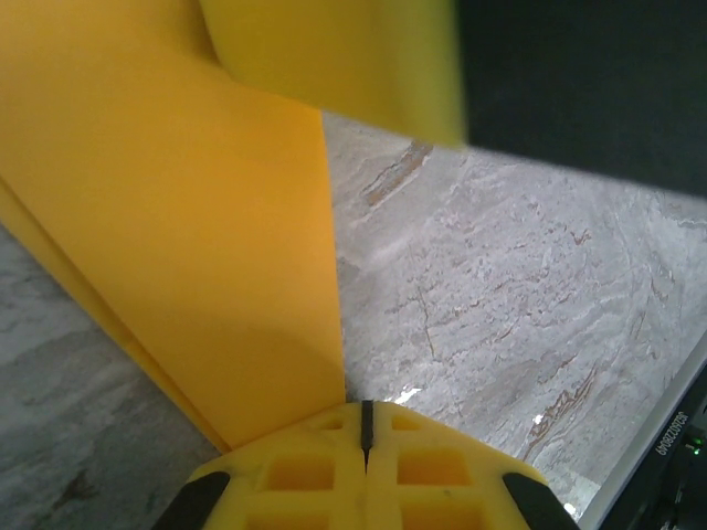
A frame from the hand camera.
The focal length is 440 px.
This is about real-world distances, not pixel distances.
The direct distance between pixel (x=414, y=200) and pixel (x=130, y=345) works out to 0.061 m.
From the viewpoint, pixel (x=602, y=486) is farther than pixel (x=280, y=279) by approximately 0.152 m.
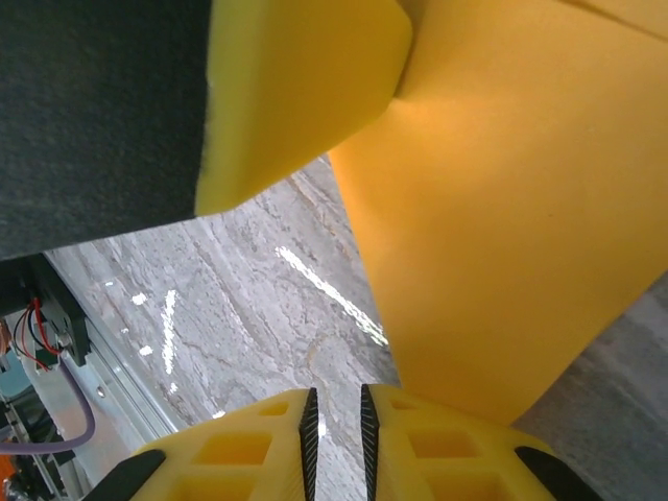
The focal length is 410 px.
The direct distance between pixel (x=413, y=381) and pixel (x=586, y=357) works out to 0.037 m.
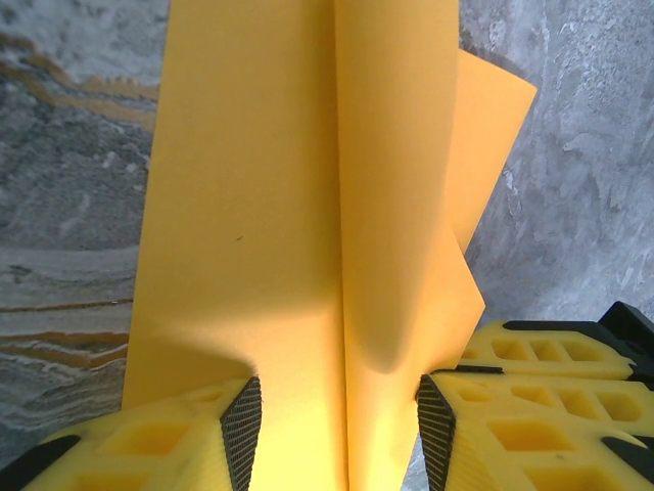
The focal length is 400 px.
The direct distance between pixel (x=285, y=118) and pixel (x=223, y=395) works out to 0.053 m.
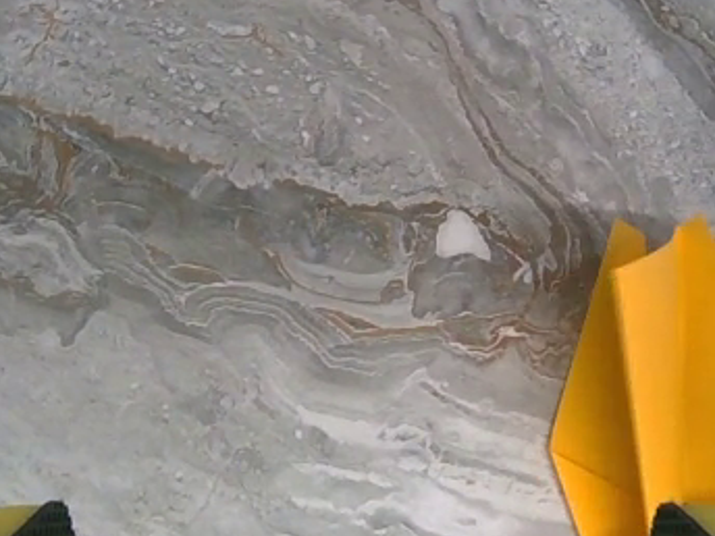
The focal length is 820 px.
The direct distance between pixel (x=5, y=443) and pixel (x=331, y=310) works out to 0.102 m.
